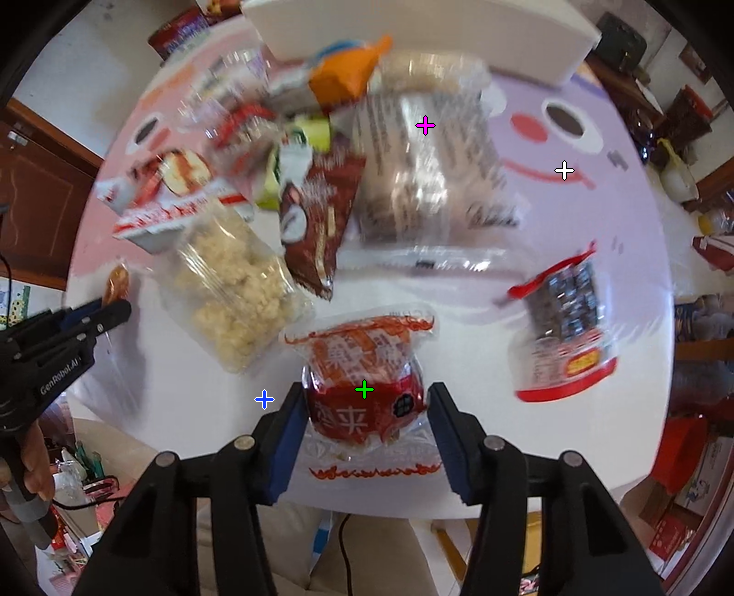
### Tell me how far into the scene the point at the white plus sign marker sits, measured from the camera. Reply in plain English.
The camera's distance to the point at the white plus sign marker comes out to 149 millimeters.

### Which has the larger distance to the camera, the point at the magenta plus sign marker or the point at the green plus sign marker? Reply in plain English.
For the point at the magenta plus sign marker versus the point at the green plus sign marker, the deeper object is the point at the magenta plus sign marker.

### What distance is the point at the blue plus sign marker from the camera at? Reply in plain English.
The depth at the point at the blue plus sign marker is 157 millimeters.

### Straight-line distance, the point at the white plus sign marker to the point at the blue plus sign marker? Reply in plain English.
The 3D distance between the point at the white plus sign marker and the point at the blue plus sign marker comes to 263 millimeters.

